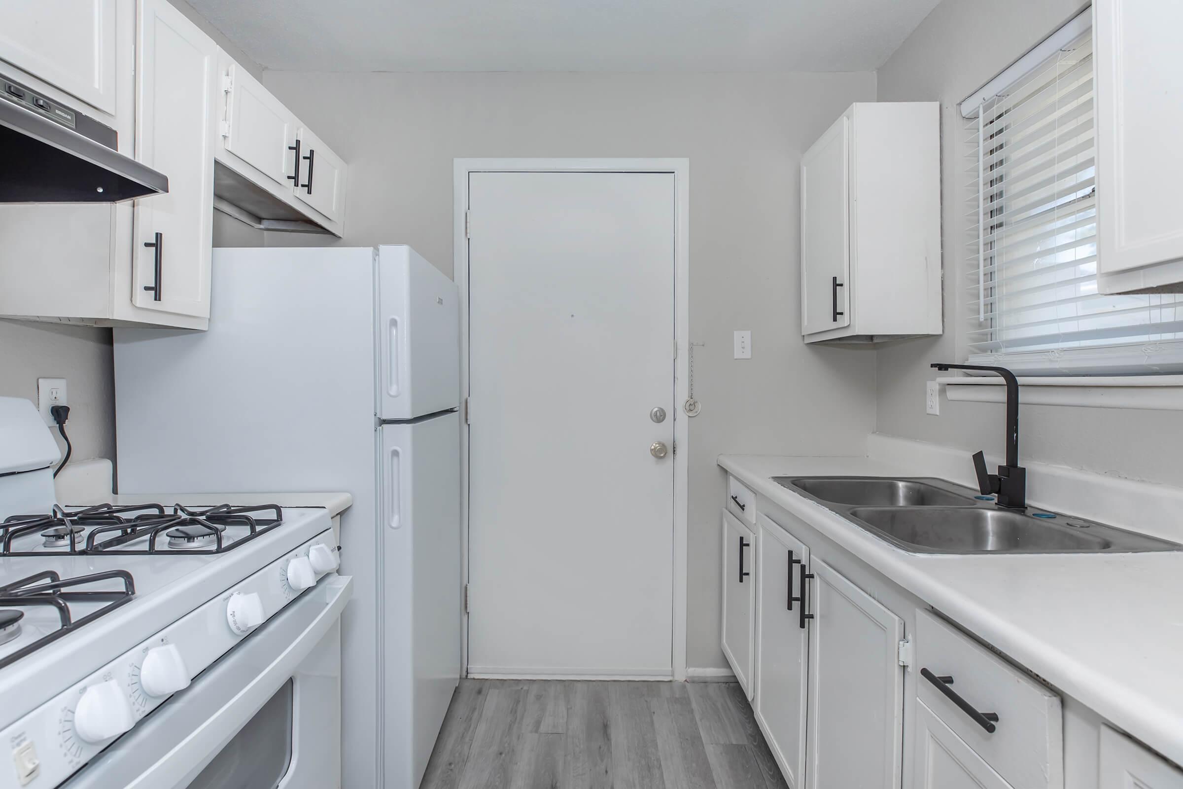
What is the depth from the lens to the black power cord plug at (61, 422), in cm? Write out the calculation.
Opposite edges: (54, 404), (57, 476)
Physical size parallel to the image plane ≈ 18.2 cm
Size in the image = √((57 − 54)² + (476 − 404)²) = 72 px
Focal length ≈ 570 px
Distance = focal length × physical size ÷ size in the image = 570 × 18.2 ÷ 72 = 144.1 cm
